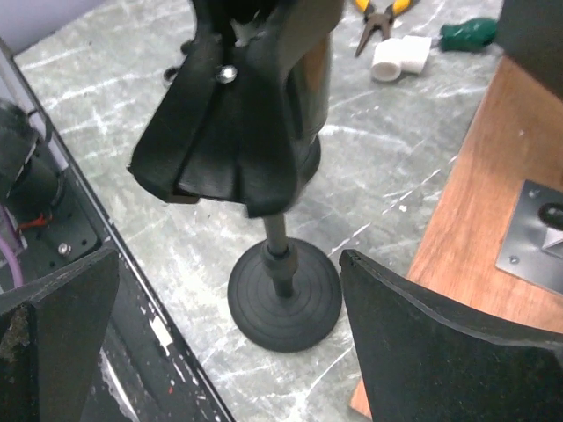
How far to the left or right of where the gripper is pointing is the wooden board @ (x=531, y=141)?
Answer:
Approximately 30.4 cm to the right.
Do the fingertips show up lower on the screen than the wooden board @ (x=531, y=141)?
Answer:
Yes.
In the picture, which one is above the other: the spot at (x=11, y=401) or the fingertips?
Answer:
In the picture, the fingertips are above the spot at (x=11, y=401).
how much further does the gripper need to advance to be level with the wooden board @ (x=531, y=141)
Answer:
22.4 cm from the fingertips.
